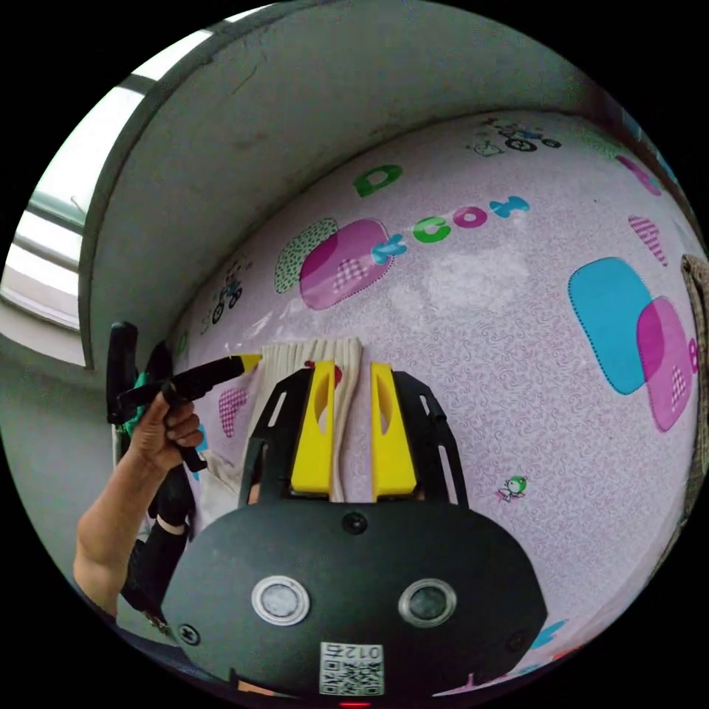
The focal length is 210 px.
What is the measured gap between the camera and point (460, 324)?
5.83 inches

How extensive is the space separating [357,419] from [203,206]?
48.1 centimetres

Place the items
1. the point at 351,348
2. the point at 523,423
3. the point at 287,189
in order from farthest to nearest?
1. the point at 287,189
2. the point at 351,348
3. the point at 523,423

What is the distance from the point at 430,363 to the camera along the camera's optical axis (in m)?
0.153

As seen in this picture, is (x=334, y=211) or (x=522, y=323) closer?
(x=522, y=323)

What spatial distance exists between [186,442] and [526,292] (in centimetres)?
36.6

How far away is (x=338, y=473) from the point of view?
17.4cm

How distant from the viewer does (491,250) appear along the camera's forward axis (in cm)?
14.4

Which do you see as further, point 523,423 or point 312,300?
point 312,300

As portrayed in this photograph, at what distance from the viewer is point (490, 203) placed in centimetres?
14.9

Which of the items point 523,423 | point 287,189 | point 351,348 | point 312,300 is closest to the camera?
point 523,423

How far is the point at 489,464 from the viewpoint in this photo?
0.117 meters

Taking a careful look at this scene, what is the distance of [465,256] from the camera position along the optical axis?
0.509 feet

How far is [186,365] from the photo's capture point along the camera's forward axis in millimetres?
415

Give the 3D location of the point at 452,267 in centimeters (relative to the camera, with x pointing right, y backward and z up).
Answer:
(8.4, -15.9, 8.1)

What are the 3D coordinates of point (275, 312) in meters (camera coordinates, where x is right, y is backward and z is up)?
(-0.109, -0.262, 0.065)

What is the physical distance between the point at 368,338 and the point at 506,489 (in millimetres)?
166

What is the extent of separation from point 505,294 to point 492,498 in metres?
0.154

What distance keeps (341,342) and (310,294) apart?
84 mm

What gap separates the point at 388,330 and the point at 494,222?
15.2cm

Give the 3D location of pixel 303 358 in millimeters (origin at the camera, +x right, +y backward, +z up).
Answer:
(-55, -212, 2)

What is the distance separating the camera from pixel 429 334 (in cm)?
15.9

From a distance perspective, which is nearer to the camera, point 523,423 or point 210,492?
point 523,423
